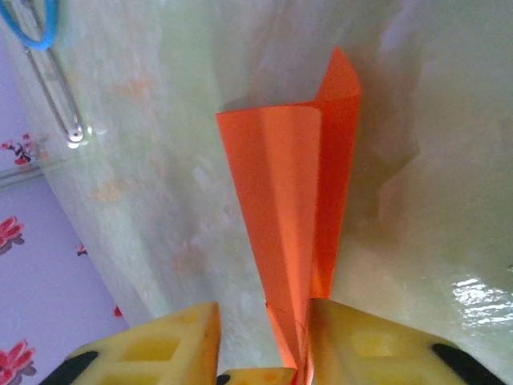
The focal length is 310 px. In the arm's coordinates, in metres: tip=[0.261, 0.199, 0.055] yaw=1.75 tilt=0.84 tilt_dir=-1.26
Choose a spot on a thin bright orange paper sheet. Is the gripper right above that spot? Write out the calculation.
Thin bright orange paper sheet: at (289, 151)
Where the gripper would land: (346, 250)
Offset right in the picture: about -0.021 m
Offset up in the picture: about 0.037 m
Picture right, in the arm's axes = (cos(yaw), sin(yaw)) = (cos(1.75), sin(1.75)) = (-0.178, 0.984)
Picture up, in the arm's axes = (-sin(yaw), cos(yaw)) = (-0.984, -0.178)
Move = offset right * picture right + offset up * picture up = -0.021 * (-0.178, 0.984) + 0.037 * (-0.984, -0.178) = (-0.033, -0.027) m
New position = tip + move = (0.261, 0.199) + (-0.033, -0.027) = (0.228, 0.172) m
Distance to move = sqrt((-0.033)^2 + (-0.027)^2) = 0.043 m
Lined up (within 0.02 m)? 0.043 >= 0.02, so no
